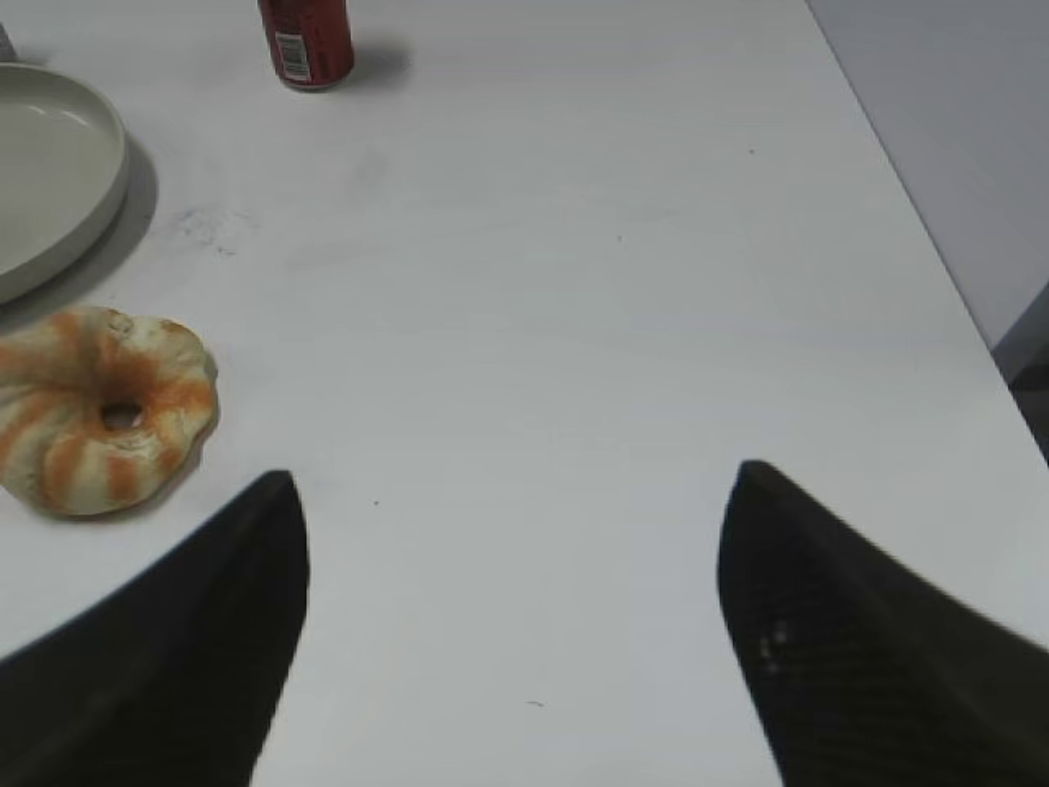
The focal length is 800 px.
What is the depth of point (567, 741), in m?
0.305
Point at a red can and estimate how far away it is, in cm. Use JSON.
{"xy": [307, 40], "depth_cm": 52.5}
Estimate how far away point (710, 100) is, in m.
0.532
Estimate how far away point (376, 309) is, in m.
0.438
